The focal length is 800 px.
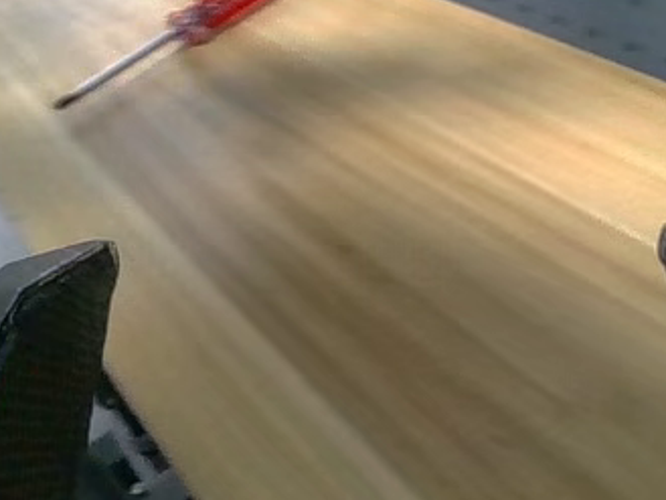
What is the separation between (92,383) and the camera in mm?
93

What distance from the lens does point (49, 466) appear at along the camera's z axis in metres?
0.079

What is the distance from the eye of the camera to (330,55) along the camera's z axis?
18.44 inches

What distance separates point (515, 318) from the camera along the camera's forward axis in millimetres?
296

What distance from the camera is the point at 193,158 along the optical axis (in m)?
0.420

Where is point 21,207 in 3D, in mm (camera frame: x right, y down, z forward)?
(-164, -22, 416)

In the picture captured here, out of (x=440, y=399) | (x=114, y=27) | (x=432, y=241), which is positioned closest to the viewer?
(x=440, y=399)

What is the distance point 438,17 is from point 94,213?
0.234 metres

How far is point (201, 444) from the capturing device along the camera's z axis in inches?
11.21

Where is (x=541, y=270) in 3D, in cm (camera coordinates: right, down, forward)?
(8.0, 0.8, 31.2)

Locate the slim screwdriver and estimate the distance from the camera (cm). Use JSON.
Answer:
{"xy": [181, 27], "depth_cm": 50.3}

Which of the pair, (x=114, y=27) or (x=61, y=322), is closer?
(x=61, y=322)

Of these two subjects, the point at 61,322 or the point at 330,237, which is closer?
the point at 61,322

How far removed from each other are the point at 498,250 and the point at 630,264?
0.164 feet

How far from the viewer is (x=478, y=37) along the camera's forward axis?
0.452 metres

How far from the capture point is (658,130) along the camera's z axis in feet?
1.181

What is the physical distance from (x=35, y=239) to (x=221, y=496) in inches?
7.34

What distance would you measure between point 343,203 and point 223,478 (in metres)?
0.143
